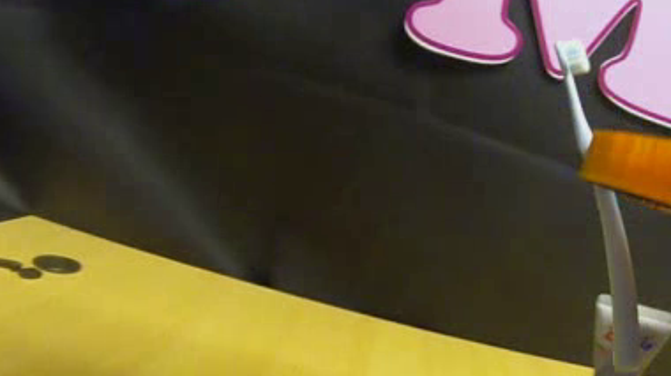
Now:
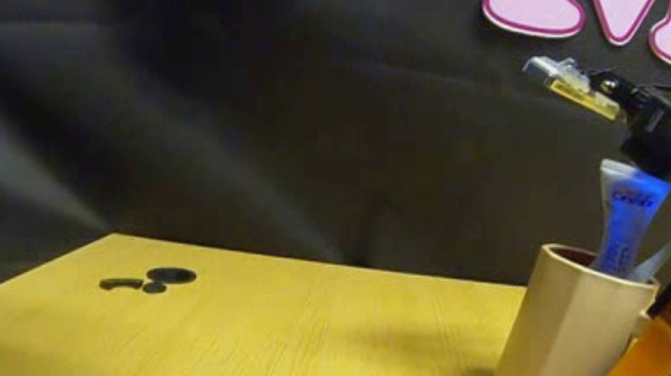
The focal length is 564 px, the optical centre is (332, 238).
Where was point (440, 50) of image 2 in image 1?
[357, 66]
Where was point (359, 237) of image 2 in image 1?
[262, 254]
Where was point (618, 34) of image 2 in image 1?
[560, 66]
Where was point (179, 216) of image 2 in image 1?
[91, 207]
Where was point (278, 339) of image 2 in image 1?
[108, 342]
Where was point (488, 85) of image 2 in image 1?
[402, 108]
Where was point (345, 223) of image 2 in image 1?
[248, 238]
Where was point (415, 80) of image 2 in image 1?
[326, 94]
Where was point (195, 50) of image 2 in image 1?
[115, 43]
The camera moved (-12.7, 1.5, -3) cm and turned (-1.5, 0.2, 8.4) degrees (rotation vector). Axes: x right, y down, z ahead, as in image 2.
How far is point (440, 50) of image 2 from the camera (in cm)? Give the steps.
In image 1: (357, 66)
Lens distortion: too large to triangulate
Depth by eye ≈ 58.4 cm
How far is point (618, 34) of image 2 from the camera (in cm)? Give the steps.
In image 1: (560, 66)
Lens distortion: too large to triangulate
Depth by eye ≈ 55.4 cm
